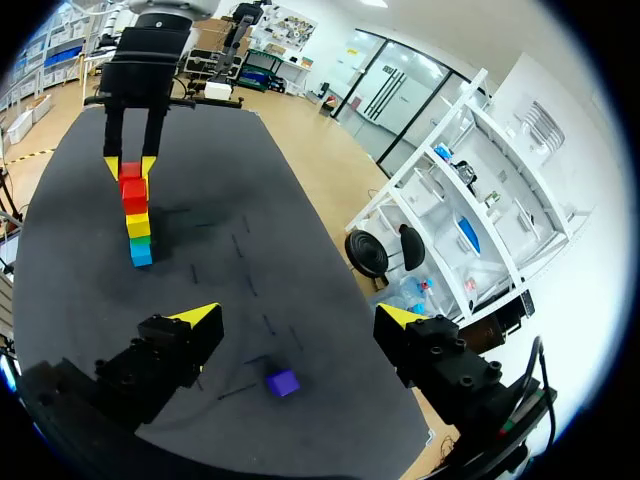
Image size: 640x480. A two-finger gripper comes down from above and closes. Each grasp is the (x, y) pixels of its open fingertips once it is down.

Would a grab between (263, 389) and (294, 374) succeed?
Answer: Yes

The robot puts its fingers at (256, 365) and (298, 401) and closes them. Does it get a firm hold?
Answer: Yes

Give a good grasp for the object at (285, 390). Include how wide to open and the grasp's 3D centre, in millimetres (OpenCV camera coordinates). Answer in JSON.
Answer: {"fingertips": [[261, 396], [295, 368]], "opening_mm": 66, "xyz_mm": [-37, 204, 234]}

